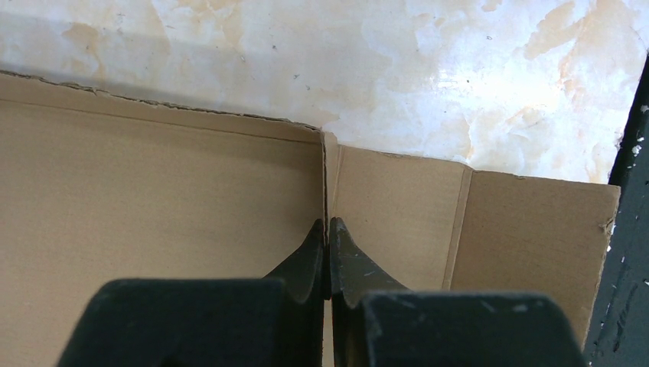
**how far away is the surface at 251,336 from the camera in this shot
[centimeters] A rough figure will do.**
~3 cm.

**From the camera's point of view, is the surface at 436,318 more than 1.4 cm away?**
Yes.

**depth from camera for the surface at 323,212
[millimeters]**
~164 mm.

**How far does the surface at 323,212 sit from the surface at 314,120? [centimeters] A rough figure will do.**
~5 cm.

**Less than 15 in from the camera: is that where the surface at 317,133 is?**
Yes.

